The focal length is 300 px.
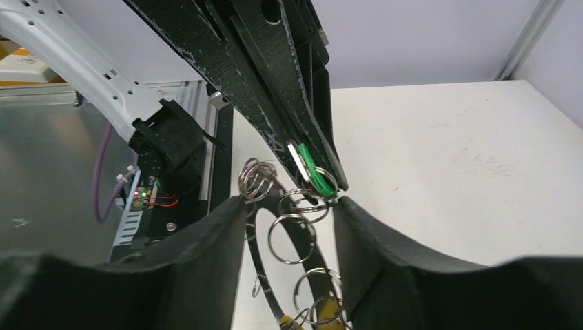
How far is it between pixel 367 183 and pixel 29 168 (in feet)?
1.96

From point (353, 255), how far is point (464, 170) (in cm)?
51.1

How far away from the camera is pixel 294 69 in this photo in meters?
0.12

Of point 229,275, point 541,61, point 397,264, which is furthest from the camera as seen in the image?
point 541,61

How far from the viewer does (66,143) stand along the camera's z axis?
570 mm

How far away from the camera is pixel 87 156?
54.9cm

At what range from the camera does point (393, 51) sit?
0.70m

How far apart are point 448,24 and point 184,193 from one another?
66.0 cm

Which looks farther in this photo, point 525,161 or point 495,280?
point 525,161

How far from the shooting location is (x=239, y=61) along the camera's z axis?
12.4 centimetres

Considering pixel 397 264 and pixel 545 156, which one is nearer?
pixel 397 264

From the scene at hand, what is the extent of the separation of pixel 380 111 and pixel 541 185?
31.1 centimetres

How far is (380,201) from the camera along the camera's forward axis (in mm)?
479

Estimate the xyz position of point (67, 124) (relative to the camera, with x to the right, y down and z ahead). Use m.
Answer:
(-0.461, -0.084, 0.608)

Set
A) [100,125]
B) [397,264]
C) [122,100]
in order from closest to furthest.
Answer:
[397,264] < [122,100] < [100,125]

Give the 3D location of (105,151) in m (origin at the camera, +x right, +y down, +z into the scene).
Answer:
(-0.349, -0.025, 0.555)

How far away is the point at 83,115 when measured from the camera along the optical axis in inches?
24.69

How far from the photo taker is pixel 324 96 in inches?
6.46

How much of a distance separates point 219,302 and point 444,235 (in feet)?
1.41

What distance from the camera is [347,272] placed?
0.11 m

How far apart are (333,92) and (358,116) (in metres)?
0.10

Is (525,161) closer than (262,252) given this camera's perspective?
No

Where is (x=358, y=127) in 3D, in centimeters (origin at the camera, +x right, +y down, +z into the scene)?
(13.6, -7.6, 60.0)
